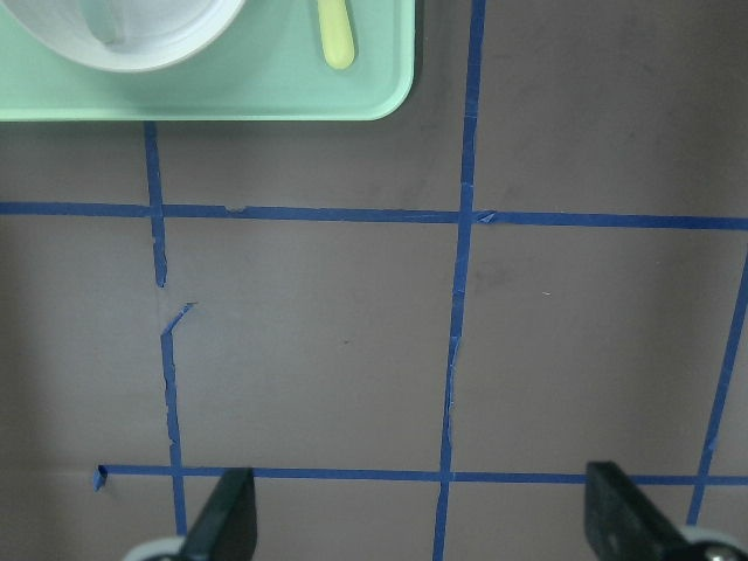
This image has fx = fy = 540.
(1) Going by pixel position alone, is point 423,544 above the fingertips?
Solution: No
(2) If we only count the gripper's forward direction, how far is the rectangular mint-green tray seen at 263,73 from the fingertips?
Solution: About 0.253 m
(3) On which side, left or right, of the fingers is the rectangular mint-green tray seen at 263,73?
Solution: Left
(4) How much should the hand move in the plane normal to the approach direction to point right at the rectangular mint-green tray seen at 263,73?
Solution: Left by 0.096 m; up by 0.184 m
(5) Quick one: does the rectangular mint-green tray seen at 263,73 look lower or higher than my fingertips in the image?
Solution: Higher
